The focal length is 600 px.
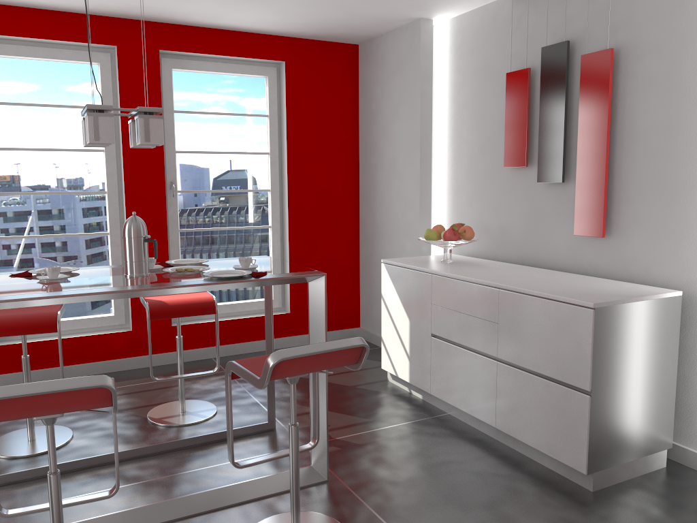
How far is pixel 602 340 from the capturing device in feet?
8.77

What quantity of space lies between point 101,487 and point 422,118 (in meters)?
3.20

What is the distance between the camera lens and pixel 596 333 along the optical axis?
2651 mm

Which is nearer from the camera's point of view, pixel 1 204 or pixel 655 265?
pixel 655 265

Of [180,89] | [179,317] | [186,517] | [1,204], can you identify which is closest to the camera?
[186,517]

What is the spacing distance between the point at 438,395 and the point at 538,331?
99cm

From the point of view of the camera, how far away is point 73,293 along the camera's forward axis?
89.9 inches

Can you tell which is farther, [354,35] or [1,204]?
[354,35]

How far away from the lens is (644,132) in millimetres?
3099

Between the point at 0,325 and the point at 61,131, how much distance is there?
6.05ft

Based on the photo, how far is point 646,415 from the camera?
9.44 feet

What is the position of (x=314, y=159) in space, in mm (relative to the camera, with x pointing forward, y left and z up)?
(5168, 288, 877)

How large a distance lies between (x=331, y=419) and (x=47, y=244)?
2475 mm

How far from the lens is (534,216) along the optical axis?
382 cm

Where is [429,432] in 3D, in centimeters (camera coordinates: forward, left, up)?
(342, -46, -97)

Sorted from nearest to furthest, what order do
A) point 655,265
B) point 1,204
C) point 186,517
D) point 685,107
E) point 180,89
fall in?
point 186,517
point 685,107
point 655,265
point 1,204
point 180,89

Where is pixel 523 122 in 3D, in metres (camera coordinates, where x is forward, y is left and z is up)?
(3.77, -1.09, 0.87)

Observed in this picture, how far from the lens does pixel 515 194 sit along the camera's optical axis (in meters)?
3.96

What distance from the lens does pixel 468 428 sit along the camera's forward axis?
3484 millimetres

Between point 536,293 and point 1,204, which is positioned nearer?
point 536,293

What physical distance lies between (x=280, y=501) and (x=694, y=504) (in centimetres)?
182

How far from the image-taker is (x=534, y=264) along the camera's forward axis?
152 inches

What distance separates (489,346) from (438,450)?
0.61 meters
